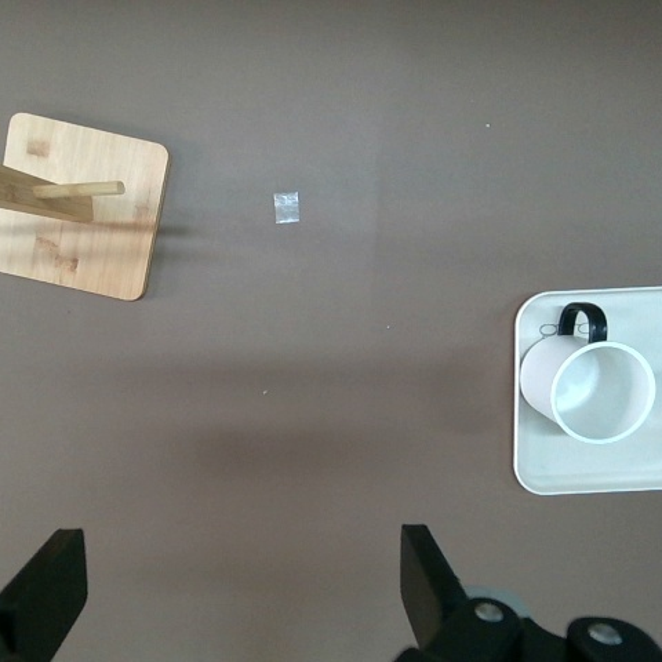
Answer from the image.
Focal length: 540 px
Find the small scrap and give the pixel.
(287, 204)
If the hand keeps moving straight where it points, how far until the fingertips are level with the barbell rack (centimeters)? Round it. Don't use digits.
not in the image
